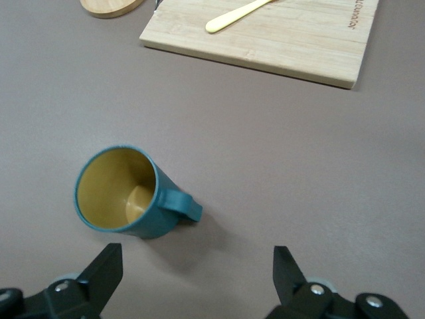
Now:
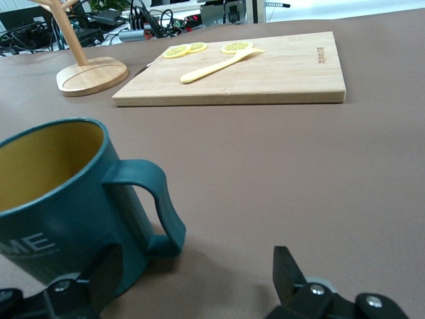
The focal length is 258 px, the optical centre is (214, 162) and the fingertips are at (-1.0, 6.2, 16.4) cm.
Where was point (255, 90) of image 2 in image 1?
[275, 60]
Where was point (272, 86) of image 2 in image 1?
[292, 59]
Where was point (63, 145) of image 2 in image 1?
[126, 164]
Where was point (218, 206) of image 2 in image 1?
[228, 181]
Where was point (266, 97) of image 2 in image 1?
[283, 70]
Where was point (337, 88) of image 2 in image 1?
[349, 77]
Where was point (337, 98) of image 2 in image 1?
[346, 85]
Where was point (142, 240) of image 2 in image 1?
[176, 211]
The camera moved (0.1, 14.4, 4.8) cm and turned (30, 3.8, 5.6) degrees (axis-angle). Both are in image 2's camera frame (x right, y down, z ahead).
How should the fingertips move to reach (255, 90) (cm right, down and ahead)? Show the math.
Same point in image 1: (275, 60)
Lens distortion: small
Without the rotation = (275, 60) rotated by (-30, -3.8, -5.6) degrees = (251, 196)
Shift in y = 196 - 90 = 106 px
Pixels from centre = 196 - 162 = 34 px
Depth = (focal length * move down - pixels from centre * move ahead) / shift = (258 * 14.4 - 34 * 4.8) / 106 = (3715.2 - 163.2) / 106 = 3552 / 106 = 33.5 cm
Right of the camera = (x - centre x) * depth / focal length = (255 - 214) * 33.5 / 258 = 5.3 cm
Down from the camera = (y - centre y) * depth / focal length = (90 - 162) * 33.5 / 258 = -9.3 cm
Offset = (right, down, depth) - fingertips = (5.3, -9.3, 33.5) - (-1.0, 6.2, 16.4) = (6.3, -15.5, 17.1) cm
Between the fingers? no
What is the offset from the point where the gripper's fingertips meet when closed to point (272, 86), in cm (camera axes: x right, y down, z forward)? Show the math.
Same point in image 1: (292, 59)
Lens distortion: small
Without the rotation = (292, 59) rotated by (-30, -3.8, -5.6) degrees = (266, 194)
Shift in y = 194 - 86 = 108 px
Pixels from centre = 194 - 162 = 32 px
Depth = (focal length * move down - pixels from centre * move ahead) / shift = (258 * 14.4 - 32 * 4.8) / 108 = (3715.2 - 153.6) / 108 = 3561.6 / 108 = 33.0 cm
Right of the camera = (x - centre x) * depth / focal length = (272 - 214) * 33.0 / 258 = 7.4 cm
Down from the camera = (y - centre y) * depth / focal length = (86 - 162) * 33.0 / 258 = -9.7 cm
Offset = (right, down, depth) - fingertips = (7.4, -9.7, 33.0) - (-1.0, 6.2, 16.4) = (8.4, -15.9, 16.6) cm
Between the fingers? no
